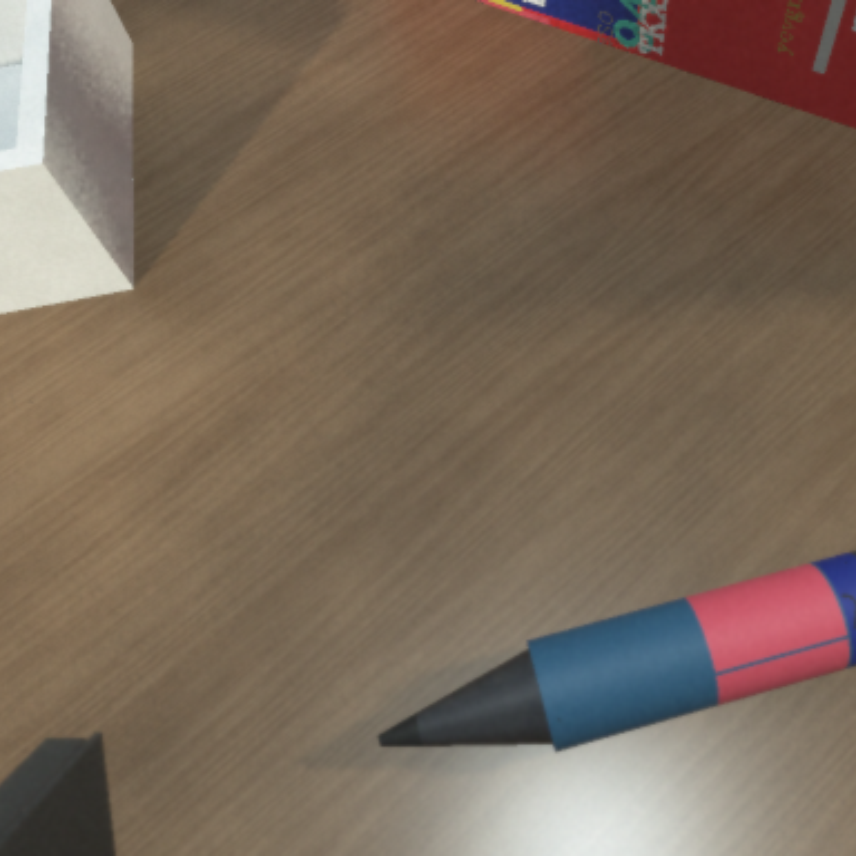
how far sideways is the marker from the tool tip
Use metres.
Close to 0.010m right.
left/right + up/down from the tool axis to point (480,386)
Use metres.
That's 0.028m left and 0.021m up.
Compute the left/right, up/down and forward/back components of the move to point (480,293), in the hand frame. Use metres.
0.029m left, 0.039m up and 0.131m forward from the fingertips.
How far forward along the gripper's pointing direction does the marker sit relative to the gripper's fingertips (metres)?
Approx. 0.062m.
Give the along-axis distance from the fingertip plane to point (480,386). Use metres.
About 0.116m along the axis.
